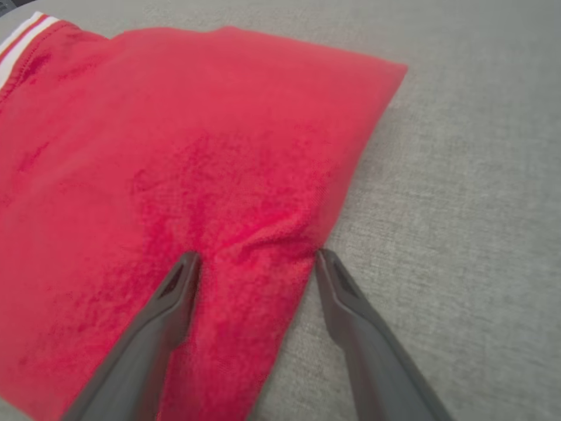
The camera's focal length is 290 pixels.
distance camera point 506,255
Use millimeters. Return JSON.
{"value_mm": 99}
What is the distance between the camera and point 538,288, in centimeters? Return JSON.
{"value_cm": 9.2}
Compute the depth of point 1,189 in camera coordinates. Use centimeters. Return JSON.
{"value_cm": 13.7}
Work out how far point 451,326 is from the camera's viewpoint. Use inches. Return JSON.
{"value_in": 3.6}
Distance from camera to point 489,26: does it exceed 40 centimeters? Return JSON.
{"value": false}
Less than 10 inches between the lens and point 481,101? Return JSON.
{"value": true}
